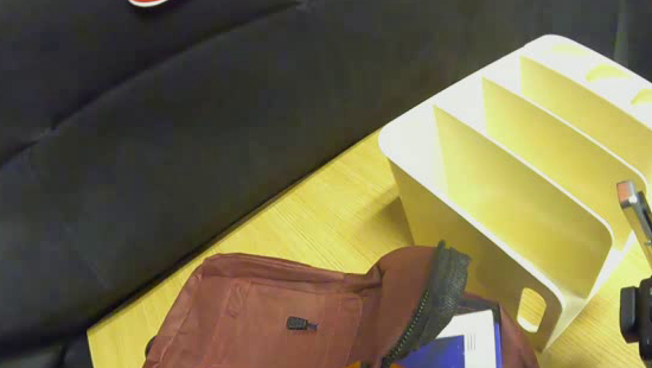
Operator: Distance of the spot at (176, 205) from the lens (mm)?
Robot: Around 508 mm.
Operator: What's the distance between the spot at (376, 226) and the spot at (624, 73) (mm)?
Robot: I'd say 436 mm.
Operator: Tell me how far it is between the spot at (176, 205) and the spot at (571, 152). I need it in mm.
Robot: About 510 mm apart.
Operator: What is the true 3D distance from the spot at (49, 209) to the spot at (187, 32) (mm)?
Robot: Approximately 295 mm.
Operator: checking depth order, the spot at (49, 209) or the spot at (376, 226) nearer the camera?
Robot: That would be the spot at (49, 209).
Operator: Compared with the spot at (127, 245), is the spot at (187, 32) farther from the camera? Reply YES or NO.
Robot: NO.
Operator: So is the spot at (571, 152) further from the camera than 200 mm, would you say? Reply YES or NO.
Robot: YES.
Operator: Say the depth of the spot at (624, 73). I need it in mm.
Robot: 373 mm, roughly.
